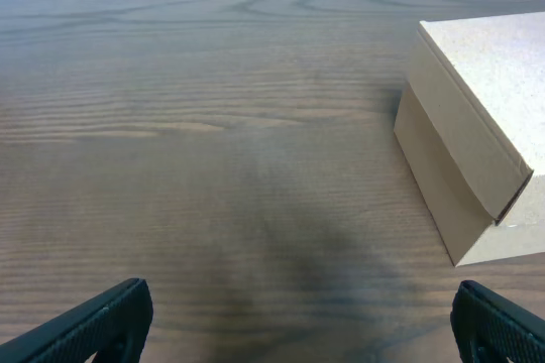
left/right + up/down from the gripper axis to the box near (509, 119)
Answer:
101 millimetres right; 31 millimetres up
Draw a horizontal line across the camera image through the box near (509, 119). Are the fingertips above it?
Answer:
no
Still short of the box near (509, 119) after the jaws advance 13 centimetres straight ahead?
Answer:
no
